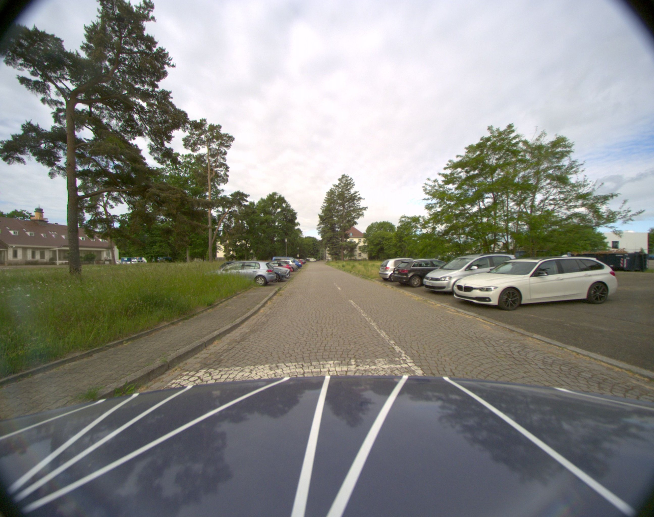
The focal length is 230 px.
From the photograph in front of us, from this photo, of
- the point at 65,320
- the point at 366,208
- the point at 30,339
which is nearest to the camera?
the point at 30,339

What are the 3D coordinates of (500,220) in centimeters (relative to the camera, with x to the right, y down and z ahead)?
(1095, -259, 1458)

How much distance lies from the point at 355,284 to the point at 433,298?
5.88 m

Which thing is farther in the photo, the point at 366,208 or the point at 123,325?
the point at 366,208

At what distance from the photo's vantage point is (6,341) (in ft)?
11.4

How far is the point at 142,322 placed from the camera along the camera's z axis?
4908 millimetres

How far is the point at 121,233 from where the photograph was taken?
13.3 m

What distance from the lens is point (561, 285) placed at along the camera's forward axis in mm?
6547

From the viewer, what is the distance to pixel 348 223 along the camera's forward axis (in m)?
77.1

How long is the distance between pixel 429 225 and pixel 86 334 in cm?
1831

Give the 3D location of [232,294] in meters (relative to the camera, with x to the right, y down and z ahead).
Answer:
(-3.84, 1.35, 9.19)

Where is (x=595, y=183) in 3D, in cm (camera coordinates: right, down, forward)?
(1865, -538, 1603)

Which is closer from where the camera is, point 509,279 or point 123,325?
point 123,325

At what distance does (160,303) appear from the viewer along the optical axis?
5.62m

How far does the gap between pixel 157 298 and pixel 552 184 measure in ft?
81.8

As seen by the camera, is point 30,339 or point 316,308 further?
point 316,308

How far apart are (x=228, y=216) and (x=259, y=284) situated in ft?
178

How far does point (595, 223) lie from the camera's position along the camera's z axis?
13176 mm

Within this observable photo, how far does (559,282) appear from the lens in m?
6.56

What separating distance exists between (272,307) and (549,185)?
868 inches

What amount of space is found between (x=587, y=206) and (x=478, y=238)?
811 centimetres

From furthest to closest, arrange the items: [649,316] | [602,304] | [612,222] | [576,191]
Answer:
[576,191] > [612,222] > [602,304] > [649,316]

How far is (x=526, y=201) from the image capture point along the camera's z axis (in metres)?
17.0
